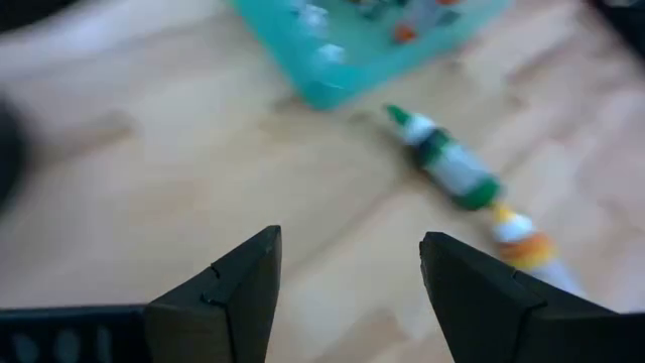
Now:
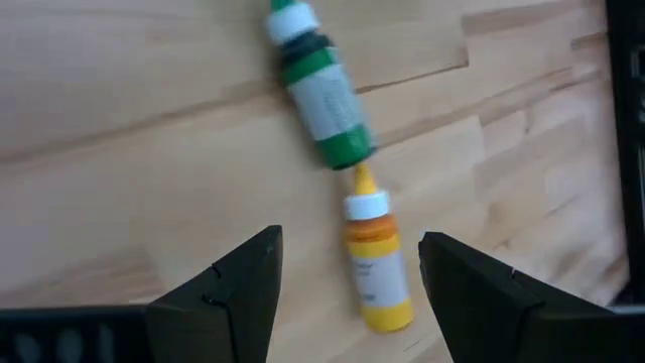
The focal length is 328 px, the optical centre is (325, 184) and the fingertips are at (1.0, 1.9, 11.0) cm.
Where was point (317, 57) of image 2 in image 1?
[439, 142]
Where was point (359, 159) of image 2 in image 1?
[489, 197]
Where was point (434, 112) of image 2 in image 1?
[521, 147]
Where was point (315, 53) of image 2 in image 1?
[438, 140]
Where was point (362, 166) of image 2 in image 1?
[495, 203]
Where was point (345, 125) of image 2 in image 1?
[474, 178]
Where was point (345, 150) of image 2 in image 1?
[477, 194]
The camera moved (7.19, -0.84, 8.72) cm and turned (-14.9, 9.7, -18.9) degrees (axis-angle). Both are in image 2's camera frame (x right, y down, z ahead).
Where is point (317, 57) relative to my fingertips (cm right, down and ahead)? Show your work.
Match in image 1: (439, 142)
Lens distortion: small
Corrected for the turn = (439, 142) rotated by (14.9, -9.7, 18.9) degrees = (406, 88)
Shift in x = 406 - 317 = 89 px
Pixels from centre = 406 - 325 = 81 px
Depth = (focal length * move right - pixels from centre * move ahead) / shift = (328 * 7.19 - 81 * 8.72) / 89 = (2358.32 - 706.32) / 89 = 1652 / 89 = 18.6 cm
Right of the camera = (x - centre x) * depth / focal length = (317 - 325) * 18.6 / 328 = -0.5 cm
Down from the camera = (y - centre y) * depth / focal length = (57 - 184) * 18.6 / 328 = -7.2 cm
From the fingertips = (right, down, depth) - fingertips = (-0.5, -7.2, 18.6) - (1.0, 1.9, 11.0) = (-1.5, -9.1, 7.6) cm
Between the fingers? no
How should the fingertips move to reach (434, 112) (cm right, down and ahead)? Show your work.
Match in image 1: (521, 147)
Lens distortion: small
Corrected for the turn = (521, 147) rotated by (14.9, -9.7, 18.9) degrees = (473, 120)
Shift in x = 473 - 434 = 39 px
Pixels from centre = 473 - 325 = 148 px
Depth = (focal length * move right - pixels from centre * move ahead) / shift = (328 * 7.19 - 148 * 8.72) / 39 = (2358.32 - 1290.56) / 39 = 1067.76 / 39 = 27.4 cm
Right of the camera = (x - centre x) * depth / focal length = (434 - 325) * 27.4 / 328 = 9.1 cm
Down from the camera = (y - centre y) * depth / focal length = (112 - 184) * 27.4 / 328 = -6.0 cm
From the fingertips = (right, down, depth) - fingertips = (9.1, -6.0, 27.4) - (1.0, 1.9, 11.0) = (8.1, -7.9, 16.4) cm
Between the fingers? no
